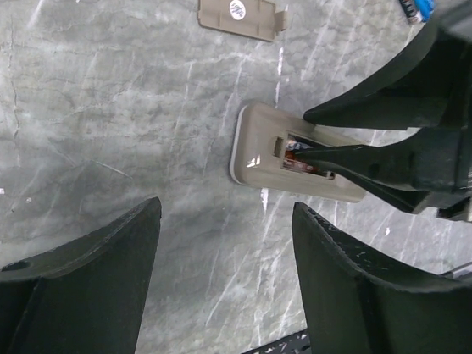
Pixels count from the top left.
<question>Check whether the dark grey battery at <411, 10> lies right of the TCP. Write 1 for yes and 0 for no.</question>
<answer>1</answer>
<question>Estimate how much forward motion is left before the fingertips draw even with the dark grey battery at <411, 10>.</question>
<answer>About 22.6 cm</answer>
